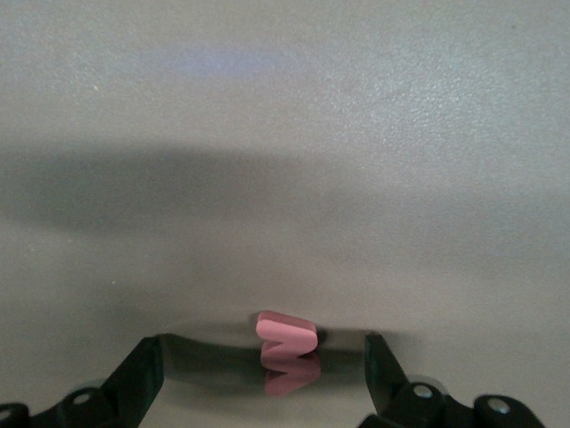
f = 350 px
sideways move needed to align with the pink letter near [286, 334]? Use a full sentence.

Measured left/right from the fingertips, the pink letter near [286, 334] sits 1.0 cm to the right.

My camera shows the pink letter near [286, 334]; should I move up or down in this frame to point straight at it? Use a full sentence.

In my own camera frame, to point at the pink letter near [286, 334] I have to go up.

